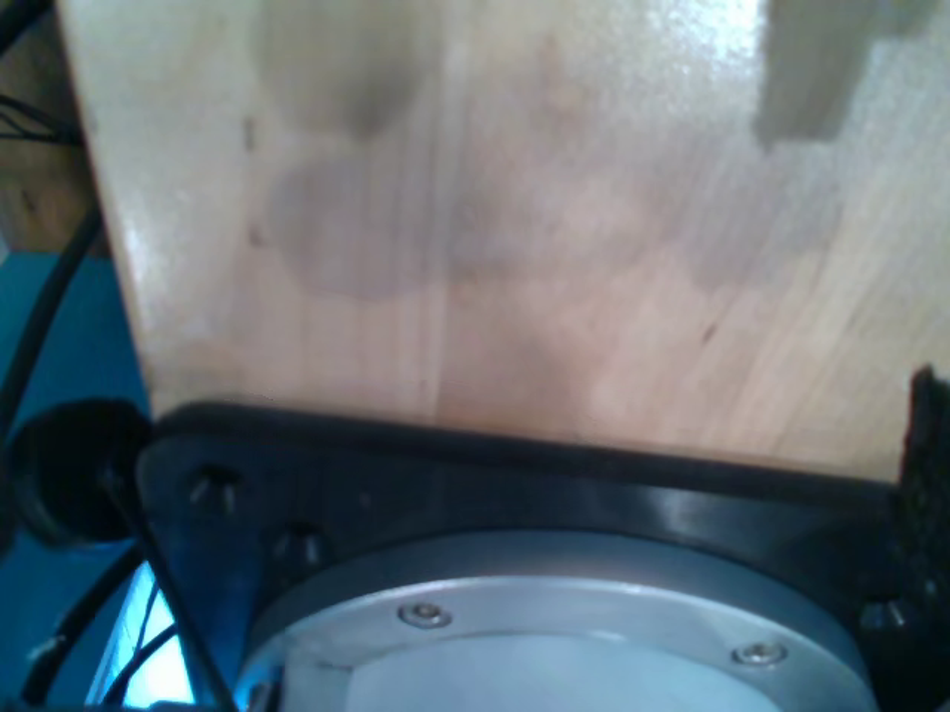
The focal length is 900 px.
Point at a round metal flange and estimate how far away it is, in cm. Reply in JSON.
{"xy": [523, 619], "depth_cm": 14.1}
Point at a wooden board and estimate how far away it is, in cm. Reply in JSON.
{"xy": [647, 223], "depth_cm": 10.6}
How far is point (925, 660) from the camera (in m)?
0.162
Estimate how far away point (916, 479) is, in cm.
12.8
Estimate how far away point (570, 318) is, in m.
0.118
